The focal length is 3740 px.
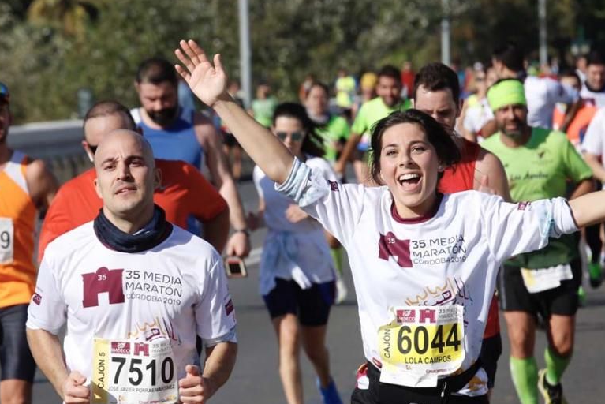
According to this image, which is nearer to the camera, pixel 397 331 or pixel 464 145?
pixel 397 331

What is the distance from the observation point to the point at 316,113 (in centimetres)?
3467

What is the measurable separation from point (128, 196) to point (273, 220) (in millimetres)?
9667

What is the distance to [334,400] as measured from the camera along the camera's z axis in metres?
20.3

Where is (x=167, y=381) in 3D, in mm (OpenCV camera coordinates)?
(-399, 530, 11040)

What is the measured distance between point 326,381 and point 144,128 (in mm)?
3082

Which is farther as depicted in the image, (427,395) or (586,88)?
(586,88)

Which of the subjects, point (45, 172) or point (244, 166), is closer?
point (45, 172)

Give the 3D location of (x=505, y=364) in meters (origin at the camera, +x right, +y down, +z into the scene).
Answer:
(1.33, 1.07, 24.55)

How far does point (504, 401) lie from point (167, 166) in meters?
7.45

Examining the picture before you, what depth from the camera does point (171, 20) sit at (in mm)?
75395

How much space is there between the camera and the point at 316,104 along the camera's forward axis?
34.4m

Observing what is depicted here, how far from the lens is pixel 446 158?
11888 millimetres

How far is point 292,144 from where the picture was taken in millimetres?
20476

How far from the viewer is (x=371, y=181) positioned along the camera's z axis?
12773 millimetres

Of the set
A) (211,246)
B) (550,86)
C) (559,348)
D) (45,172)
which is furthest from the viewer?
(550,86)

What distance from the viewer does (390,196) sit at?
11772 mm

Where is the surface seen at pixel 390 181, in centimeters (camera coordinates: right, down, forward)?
(27, -6, 1152)

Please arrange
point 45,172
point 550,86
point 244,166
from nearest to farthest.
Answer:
point 45,172
point 550,86
point 244,166

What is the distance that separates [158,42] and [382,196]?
63224 millimetres

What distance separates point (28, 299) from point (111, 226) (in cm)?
512

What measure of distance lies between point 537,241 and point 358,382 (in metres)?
0.76

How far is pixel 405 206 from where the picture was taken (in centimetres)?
1148
